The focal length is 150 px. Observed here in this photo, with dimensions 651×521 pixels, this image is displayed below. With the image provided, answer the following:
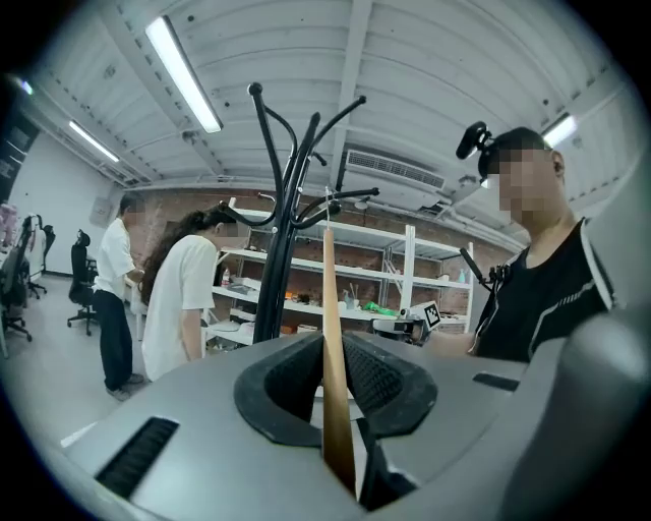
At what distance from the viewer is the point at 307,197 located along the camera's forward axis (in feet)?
7.335

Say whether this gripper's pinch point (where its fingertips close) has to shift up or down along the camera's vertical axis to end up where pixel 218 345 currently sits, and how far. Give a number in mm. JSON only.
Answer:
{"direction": "down", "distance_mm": 879}

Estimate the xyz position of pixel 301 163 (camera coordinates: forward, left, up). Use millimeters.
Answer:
(313, 59, 217)

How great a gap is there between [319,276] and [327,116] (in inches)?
73.66

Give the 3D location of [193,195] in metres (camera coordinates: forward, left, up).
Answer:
(2.122, 2.399, 1.133)

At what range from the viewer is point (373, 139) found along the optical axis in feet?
4.794

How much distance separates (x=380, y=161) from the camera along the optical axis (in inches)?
59.43

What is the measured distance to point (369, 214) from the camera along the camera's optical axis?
2226 millimetres

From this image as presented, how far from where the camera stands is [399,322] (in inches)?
13.38

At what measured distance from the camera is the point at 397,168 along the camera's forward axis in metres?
1.531

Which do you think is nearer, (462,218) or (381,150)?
(381,150)

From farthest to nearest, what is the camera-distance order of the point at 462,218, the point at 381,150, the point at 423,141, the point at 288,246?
the point at 462,218
the point at 381,150
the point at 423,141
the point at 288,246

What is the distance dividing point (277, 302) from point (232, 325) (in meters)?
1.696

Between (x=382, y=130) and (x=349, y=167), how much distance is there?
0.569 meters

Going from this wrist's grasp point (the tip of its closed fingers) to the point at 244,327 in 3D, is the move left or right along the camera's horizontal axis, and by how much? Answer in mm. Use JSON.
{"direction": "left", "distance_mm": 855}

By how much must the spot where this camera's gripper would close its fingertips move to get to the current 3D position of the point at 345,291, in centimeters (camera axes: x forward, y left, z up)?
(177.6, -21.1, -35.4)

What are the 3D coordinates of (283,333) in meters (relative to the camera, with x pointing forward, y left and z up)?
(1.662, 0.521, -0.872)

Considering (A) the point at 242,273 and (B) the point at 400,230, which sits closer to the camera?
(A) the point at 242,273

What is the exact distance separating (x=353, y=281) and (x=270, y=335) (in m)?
1.868

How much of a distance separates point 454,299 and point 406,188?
6.193ft

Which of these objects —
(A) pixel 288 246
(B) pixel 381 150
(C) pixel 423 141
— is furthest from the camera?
(B) pixel 381 150

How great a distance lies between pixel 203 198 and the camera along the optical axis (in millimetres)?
2126

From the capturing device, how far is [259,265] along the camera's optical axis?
199.9 centimetres

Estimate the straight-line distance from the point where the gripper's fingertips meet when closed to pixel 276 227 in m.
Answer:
0.222

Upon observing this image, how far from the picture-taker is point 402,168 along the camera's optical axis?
1522mm

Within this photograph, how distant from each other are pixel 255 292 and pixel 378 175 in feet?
6.415

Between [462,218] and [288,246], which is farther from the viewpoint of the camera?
[462,218]
